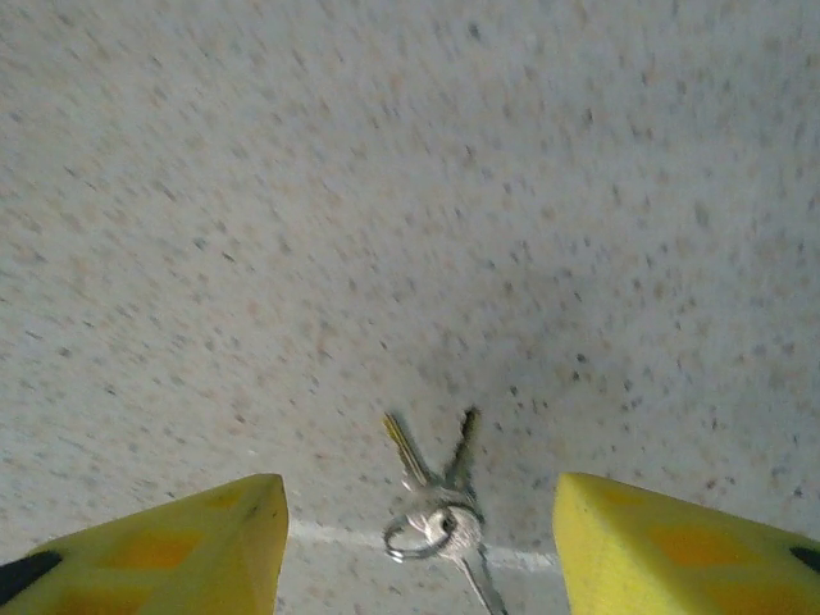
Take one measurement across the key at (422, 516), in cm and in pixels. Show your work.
Real size ~ 2.8 cm
Edges: (390, 522), (479, 508)
Size in pixels = sqrt((479 - 390)**2 + (522 - 508)**2) = 90 px
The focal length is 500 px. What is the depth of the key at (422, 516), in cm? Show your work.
Depth = focal length * real size / size in pixels = 500 * 2.8 / 90 = 15.6 cm
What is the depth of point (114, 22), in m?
0.175
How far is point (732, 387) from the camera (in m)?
0.133
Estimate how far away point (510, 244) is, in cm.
14.6
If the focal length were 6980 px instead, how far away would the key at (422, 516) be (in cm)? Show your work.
Depth = focal length * real size / size in pixels = 6980 * 2.8 / 90 = 217.2 cm
